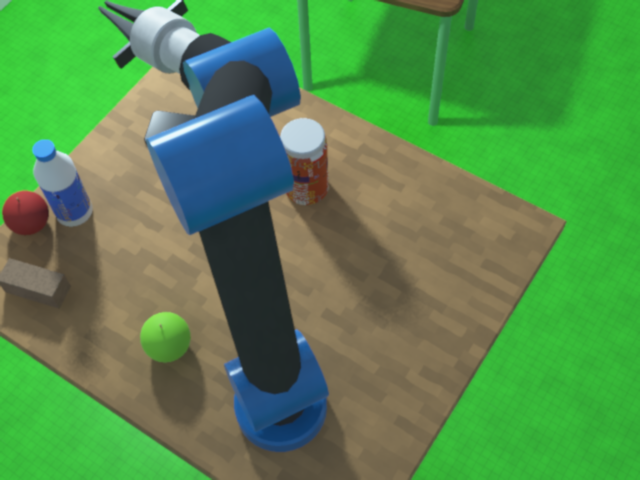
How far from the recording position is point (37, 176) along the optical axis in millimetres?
1325

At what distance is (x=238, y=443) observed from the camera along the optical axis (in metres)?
1.242

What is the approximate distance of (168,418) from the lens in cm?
126.3

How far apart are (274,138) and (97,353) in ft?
2.091

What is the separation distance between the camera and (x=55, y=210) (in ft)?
4.562

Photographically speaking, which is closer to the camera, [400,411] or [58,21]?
[400,411]

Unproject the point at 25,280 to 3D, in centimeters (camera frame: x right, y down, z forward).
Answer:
(-42.9, 5.9, 133.3)

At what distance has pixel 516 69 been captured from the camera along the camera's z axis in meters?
2.693

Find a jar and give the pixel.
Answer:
(307, 160)

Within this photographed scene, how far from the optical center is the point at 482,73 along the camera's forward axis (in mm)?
2689

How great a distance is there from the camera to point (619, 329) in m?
2.267

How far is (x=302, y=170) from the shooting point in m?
1.343

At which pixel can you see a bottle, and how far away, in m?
(61, 184), 1.330 m

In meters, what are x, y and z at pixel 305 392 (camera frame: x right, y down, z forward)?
(-0.018, 0.190, 1.141)

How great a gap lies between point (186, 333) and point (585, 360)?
1.276 meters

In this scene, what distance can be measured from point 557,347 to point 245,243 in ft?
5.052

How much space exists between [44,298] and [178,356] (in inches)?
8.90

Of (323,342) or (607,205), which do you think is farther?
(607,205)

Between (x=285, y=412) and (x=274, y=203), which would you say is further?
(x=274, y=203)
